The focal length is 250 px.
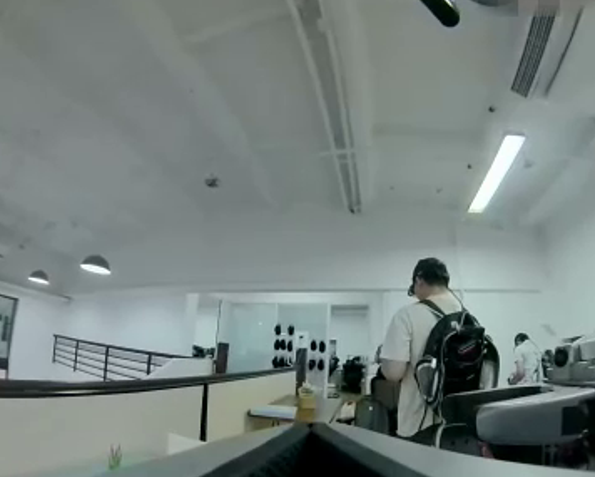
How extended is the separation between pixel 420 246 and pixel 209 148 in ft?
10.49

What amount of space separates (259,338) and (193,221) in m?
2.91

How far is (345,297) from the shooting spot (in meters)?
5.18

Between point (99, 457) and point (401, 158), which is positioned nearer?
point (99, 457)

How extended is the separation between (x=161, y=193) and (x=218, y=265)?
1564mm

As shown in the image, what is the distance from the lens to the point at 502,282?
2.91 m

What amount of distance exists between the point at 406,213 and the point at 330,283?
64.02 inches

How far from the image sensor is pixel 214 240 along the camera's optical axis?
4449mm

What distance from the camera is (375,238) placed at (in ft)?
12.26

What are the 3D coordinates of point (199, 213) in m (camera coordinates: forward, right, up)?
(4.612, -1.810, 0.507)

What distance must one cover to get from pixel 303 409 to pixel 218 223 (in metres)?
3.60

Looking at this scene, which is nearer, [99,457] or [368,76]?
[99,457]

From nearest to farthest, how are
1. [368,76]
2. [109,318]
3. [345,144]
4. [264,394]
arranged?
[264,394] → [368,76] → [345,144] → [109,318]

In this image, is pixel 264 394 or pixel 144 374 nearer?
pixel 264 394

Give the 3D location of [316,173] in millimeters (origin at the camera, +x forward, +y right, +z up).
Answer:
(3599, 266, 925)

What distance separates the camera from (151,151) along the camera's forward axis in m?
3.21

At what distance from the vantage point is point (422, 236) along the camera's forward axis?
139.68 inches

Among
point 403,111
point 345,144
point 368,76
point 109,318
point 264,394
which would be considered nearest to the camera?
point 264,394

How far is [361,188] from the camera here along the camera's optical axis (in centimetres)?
343.7

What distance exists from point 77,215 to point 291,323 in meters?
5.27

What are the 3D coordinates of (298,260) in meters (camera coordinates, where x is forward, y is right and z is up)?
(3.909, 0.012, -0.334)

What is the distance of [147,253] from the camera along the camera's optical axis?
4.78m

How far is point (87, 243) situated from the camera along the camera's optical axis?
4.95 meters
